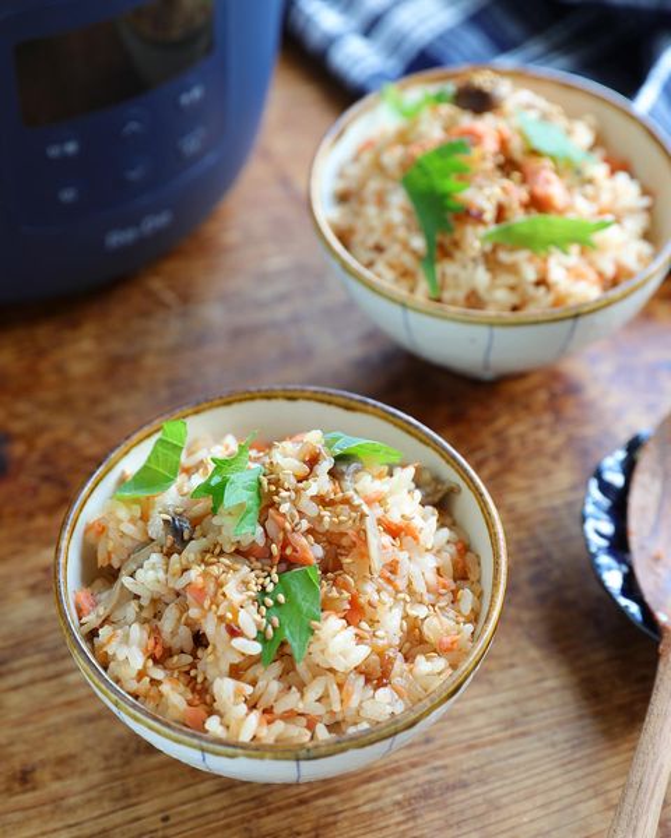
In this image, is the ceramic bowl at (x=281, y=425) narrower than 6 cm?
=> No
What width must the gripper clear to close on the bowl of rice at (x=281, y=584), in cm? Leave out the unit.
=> 11.5
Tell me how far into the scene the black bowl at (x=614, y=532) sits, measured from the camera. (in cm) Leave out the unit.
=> 51.5
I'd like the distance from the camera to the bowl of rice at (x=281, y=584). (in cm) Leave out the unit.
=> 44.5
